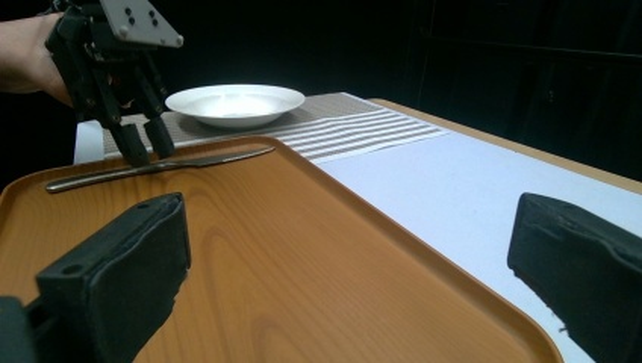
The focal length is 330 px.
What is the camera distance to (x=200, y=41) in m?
0.728

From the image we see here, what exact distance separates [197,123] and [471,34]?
958mm

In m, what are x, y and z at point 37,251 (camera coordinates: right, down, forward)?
(-0.200, 0.050, 0.231)

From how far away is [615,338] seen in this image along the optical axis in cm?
6.3

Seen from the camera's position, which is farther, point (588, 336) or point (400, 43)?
point (400, 43)

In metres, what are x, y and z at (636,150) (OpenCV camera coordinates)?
(0.793, -0.077, 0.821)

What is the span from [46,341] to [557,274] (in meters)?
0.099

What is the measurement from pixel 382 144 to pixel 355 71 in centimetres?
58.4

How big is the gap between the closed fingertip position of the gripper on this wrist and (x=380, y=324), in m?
0.110

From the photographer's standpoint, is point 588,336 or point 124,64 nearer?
point 588,336

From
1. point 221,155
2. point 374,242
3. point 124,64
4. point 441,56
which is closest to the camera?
point 374,242

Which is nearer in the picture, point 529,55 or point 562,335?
point 562,335

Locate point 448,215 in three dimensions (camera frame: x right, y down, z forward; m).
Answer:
(0.117, 0.031, 0.300)

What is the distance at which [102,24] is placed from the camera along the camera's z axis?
0.264m

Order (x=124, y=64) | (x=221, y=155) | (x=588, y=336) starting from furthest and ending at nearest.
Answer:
(x=221, y=155), (x=124, y=64), (x=588, y=336)

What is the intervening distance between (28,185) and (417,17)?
104.0 centimetres

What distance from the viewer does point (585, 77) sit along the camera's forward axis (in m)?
0.856

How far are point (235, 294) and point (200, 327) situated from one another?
0.028 m

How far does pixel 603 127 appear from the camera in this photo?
0.855 metres

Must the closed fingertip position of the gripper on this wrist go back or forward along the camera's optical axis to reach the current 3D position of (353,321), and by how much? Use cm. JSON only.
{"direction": "forward", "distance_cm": 7.6}

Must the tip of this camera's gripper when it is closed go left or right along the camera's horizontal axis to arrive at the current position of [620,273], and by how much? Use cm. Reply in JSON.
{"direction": "right", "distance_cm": 4.7}

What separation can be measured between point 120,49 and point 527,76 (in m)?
1.032

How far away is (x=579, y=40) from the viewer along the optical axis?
88.4 centimetres

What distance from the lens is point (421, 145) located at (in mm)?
455

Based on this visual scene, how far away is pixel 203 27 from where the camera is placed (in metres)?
0.722

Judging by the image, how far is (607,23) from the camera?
0.840m

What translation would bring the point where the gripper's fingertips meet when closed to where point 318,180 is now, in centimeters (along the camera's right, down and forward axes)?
(-1.1, -0.7, 22.5)
